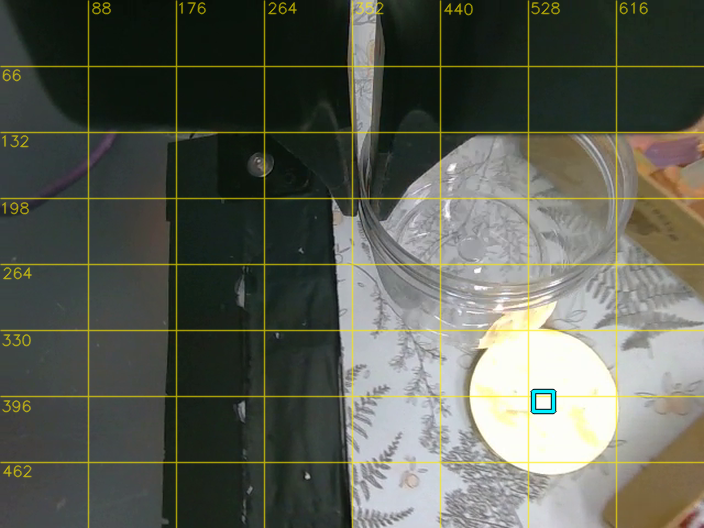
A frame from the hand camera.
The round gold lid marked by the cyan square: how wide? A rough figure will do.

8 cm.

